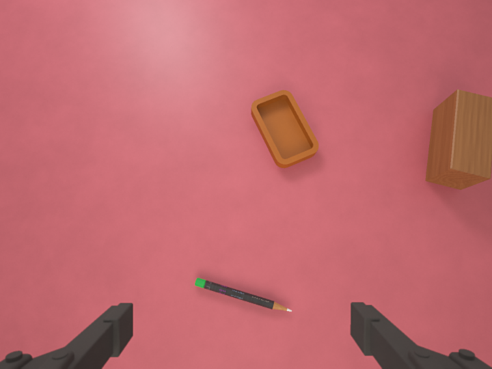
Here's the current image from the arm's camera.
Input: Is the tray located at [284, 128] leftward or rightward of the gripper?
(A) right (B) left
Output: (A)
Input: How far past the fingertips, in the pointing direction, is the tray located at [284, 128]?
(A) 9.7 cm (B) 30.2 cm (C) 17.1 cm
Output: (B)
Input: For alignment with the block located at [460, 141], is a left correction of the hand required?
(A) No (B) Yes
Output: (A)
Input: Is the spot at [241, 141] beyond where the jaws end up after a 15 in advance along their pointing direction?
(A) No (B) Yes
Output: (A)
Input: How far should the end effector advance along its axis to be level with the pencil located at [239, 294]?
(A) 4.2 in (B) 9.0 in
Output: (B)
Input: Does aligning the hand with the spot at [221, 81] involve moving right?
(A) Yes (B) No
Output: (B)
